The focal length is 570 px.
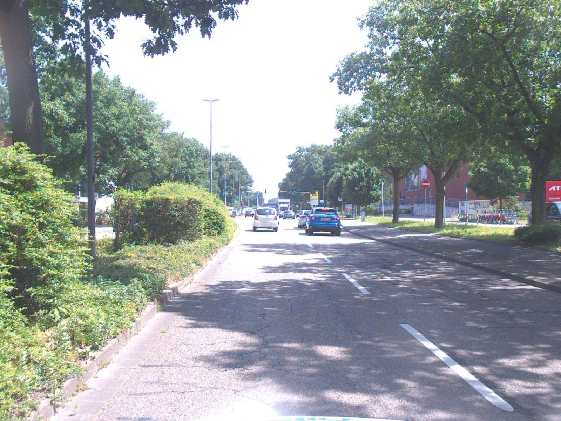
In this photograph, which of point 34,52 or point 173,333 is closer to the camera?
point 173,333

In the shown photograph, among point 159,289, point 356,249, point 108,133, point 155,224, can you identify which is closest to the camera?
point 159,289

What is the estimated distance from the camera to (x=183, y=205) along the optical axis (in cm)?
1757

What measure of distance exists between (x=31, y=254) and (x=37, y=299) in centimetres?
121

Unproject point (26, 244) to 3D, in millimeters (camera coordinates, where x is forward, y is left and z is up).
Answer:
(5451, 2456, -311)

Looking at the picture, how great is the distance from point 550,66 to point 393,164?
22.8 metres

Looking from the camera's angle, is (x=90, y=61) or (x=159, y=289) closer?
(x=159, y=289)

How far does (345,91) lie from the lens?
946 inches

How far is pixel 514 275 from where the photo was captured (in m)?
12.6

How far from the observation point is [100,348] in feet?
18.0

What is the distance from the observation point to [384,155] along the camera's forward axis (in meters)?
45.1

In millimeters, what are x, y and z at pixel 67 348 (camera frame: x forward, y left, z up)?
(4790, 1808, -1118)

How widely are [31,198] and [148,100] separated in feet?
185

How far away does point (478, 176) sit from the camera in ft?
172

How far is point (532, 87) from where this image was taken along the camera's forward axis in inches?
722

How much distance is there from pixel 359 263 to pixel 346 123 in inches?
1091

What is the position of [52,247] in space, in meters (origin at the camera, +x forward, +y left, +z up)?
(5.70, 2.30, -0.36)

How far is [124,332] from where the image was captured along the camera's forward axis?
622 cm

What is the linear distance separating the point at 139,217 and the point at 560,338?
1355cm

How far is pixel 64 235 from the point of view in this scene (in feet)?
20.3

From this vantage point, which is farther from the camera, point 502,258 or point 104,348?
point 502,258

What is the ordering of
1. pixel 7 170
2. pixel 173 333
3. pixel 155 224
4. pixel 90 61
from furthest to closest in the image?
pixel 155 224
pixel 90 61
pixel 173 333
pixel 7 170

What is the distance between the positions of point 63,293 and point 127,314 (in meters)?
0.93
